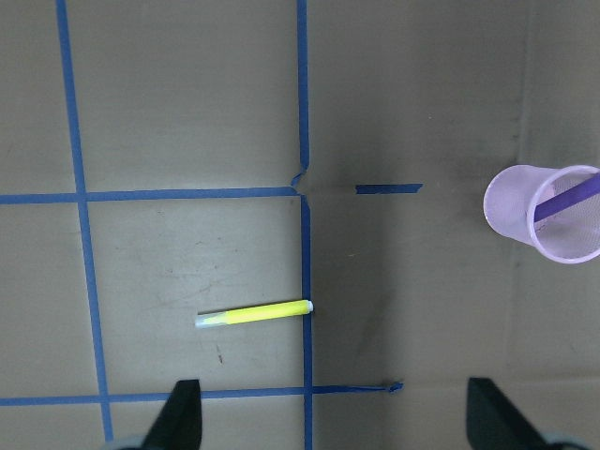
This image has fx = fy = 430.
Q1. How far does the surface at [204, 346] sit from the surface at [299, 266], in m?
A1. That's roughly 0.144 m.

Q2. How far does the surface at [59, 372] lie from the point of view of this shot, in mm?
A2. Estimated at 498 mm.

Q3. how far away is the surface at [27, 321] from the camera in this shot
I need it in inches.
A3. 19.1 in from the camera.

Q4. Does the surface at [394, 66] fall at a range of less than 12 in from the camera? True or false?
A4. False

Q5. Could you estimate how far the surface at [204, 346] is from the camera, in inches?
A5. 19.7 in, roughly.

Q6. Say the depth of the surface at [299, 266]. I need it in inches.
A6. 19.2 in, roughly.

